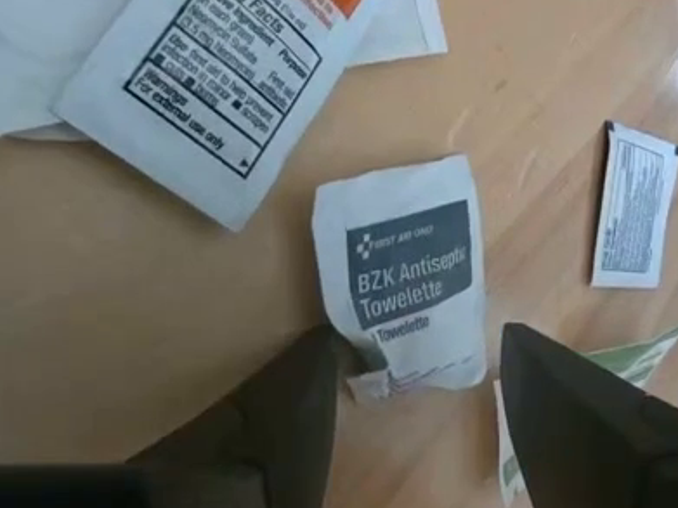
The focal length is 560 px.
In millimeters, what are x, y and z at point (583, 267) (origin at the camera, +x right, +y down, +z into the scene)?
(73, 4, 162)

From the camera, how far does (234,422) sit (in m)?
0.066

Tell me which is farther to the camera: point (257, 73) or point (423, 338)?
point (423, 338)

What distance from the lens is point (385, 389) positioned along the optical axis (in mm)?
110

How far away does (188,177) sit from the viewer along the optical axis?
0.275 feet

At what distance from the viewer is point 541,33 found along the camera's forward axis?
13.9cm

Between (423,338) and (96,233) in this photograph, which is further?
(423,338)

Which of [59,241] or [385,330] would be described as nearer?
[59,241]

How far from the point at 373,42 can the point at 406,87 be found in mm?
12

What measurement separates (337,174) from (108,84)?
0.043 metres

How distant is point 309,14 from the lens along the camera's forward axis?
3.58 inches

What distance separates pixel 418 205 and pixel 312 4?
0.044 metres

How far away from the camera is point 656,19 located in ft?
0.569

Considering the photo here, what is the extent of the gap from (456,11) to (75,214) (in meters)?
0.088

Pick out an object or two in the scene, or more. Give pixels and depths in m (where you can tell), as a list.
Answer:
- small white packet [635, 205]: 0.175 m
- pale greenish strip [609, 361]

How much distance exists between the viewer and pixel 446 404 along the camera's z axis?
13.2 cm

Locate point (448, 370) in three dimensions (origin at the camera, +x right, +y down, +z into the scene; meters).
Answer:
(0.025, 0.026, 0.126)

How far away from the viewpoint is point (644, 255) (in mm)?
183
